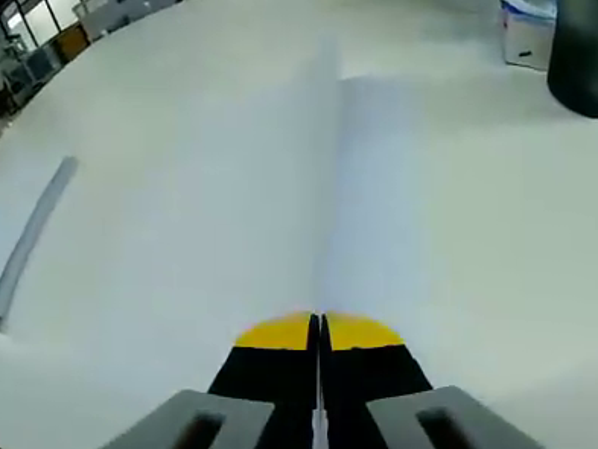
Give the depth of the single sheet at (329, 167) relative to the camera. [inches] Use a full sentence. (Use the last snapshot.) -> The distance between the lens and the single sheet at (329, 167) is 8.3 inches.
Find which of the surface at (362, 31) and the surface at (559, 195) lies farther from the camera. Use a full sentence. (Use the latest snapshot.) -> Comparing the surface at (362, 31) with the surface at (559, 195), the object at greater depth is the surface at (362, 31).
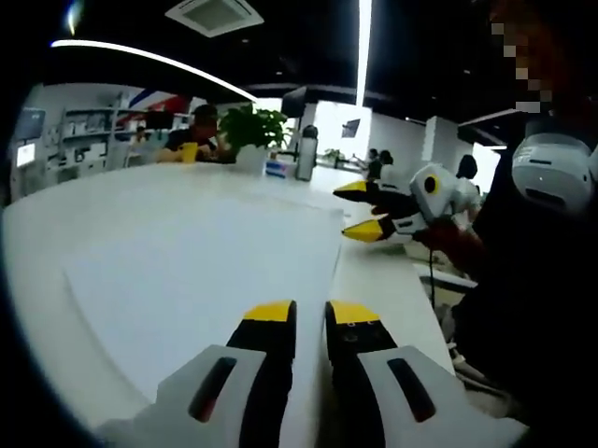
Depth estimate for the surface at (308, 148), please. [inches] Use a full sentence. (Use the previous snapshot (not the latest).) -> The distance between the lens and the surface at (308, 148) is 8.9 inches.
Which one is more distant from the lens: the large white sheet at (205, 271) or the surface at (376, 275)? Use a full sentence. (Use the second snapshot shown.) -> When the large white sheet at (205, 271) and the surface at (376, 275) are compared by camera distance, the farther is the surface at (376, 275).
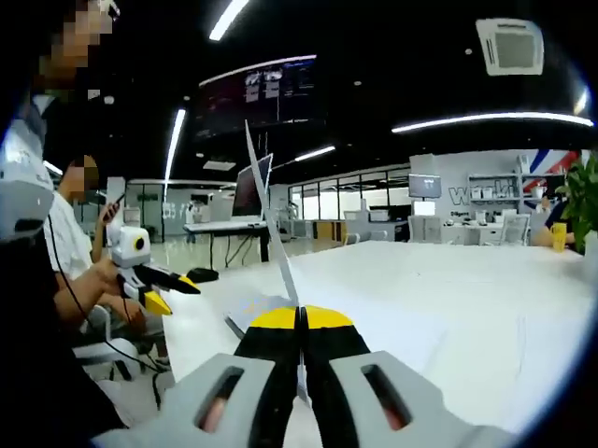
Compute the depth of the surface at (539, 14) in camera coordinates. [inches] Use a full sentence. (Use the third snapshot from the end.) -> From where the picture was taken, the surface at (539, 14) is about 7.1 inches away.
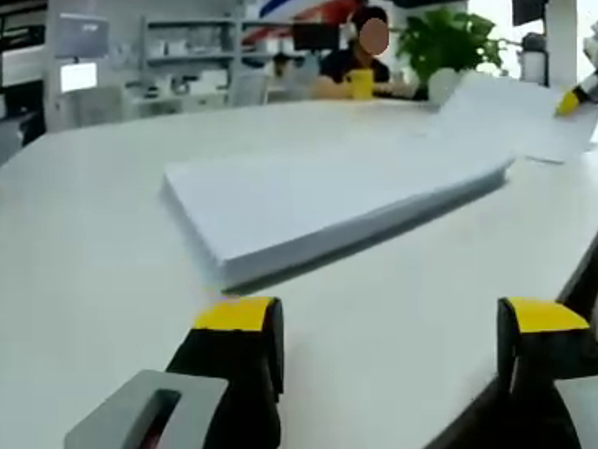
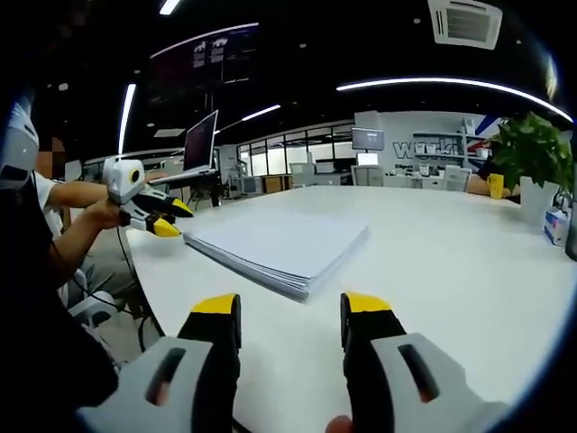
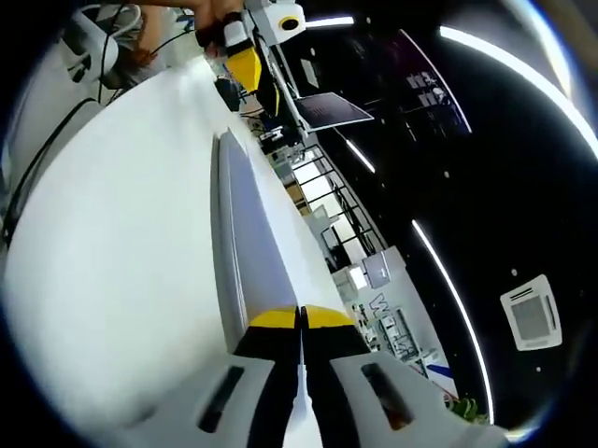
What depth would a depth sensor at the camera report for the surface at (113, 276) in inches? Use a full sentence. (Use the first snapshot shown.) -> The camera depth at the surface at (113, 276) is 7.8 inches.
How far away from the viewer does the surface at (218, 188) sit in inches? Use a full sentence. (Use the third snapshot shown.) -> The distance from the camera to the surface at (218, 188) is 222.0 inches.
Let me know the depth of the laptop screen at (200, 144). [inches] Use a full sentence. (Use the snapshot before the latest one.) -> Along the camera's viewing axis, the laptop screen at (200, 144) is 27.6 inches out.
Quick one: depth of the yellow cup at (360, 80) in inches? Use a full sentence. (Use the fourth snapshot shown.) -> The z-distance from the camera to the yellow cup at (360, 80) is 48.2 inches.
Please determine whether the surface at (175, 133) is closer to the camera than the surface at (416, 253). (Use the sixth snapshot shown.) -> Yes
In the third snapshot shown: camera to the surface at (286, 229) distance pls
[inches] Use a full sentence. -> From the lens, the surface at (286, 229) is about 238.9 inches away.
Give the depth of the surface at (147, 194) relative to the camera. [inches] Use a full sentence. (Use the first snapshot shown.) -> The distance from the camera to the surface at (147, 194) comes out to 9.6 inches.
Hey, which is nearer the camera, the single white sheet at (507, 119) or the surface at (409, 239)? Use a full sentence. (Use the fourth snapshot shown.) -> Of the single white sheet at (507, 119) and the surface at (409, 239), the camera is closer to the surface at (409, 239).
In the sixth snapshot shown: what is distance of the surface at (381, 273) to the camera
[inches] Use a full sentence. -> The surface at (381, 273) lies at roughly 115.8 inches from the camera.
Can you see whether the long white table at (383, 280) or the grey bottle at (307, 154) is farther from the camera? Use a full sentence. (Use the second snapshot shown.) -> Comparing how far the long white table at (383, 280) and the grey bottle at (307, 154) are from the camera, the farther is the grey bottle.
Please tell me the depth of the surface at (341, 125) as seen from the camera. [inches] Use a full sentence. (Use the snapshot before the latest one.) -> Looking through the camera, the surface at (341, 125) is about 199.3 inches away.
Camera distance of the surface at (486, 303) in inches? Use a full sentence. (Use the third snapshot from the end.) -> As far as I can tell, the surface at (486, 303) is 5.6 inches from the camera.
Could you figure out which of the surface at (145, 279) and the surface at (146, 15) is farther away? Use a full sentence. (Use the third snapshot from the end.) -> Between the surface at (145, 279) and the surface at (146, 15), the object deeper in the scene is the surface at (146, 15).
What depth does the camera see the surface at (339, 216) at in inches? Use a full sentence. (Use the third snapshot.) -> From where the picture was taken, the surface at (339, 216) is about 217.1 inches away.
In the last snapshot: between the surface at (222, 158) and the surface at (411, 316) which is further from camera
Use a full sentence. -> Of the surface at (222, 158) and the surface at (411, 316), the more remote from the camera is the surface at (411, 316).
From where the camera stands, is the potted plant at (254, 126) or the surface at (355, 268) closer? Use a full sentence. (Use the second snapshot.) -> For the potted plant at (254, 126) versus the surface at (355, 268), closer to the camera is the surface at (355, 268).
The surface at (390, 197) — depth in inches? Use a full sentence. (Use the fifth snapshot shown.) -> The camera is separated from the surface at (390, 197) by 28.3 inches.
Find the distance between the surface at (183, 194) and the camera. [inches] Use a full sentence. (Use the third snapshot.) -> Seen from the camera, the surface at (183, 194) lies at a depth of 214.5 inches.
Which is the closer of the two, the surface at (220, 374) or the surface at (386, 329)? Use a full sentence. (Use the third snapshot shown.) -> Looking at the surface at (220, 374) and the surface at (386, 329), the camera sits closer to the surface at (220, 374).
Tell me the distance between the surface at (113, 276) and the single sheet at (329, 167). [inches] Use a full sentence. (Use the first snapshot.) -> The single sheet at (329, 167) lies at a distance from the surface at (113, 276) of about 6.7 inches.
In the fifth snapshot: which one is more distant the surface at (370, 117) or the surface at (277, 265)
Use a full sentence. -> Depth comparison of the surface at (370, 117) and the surface at (277, 265): the farther is the surface at (370, 117).
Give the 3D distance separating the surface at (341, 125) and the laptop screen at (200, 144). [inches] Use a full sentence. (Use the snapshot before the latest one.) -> The distance of the surface at (341, 125) from the laptop screen at (200, 144) is about 208.5 inches.
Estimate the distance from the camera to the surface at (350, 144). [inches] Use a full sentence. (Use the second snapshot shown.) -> The distance from the camera to the surface at (350, 144) comes out to 207.7 inches.
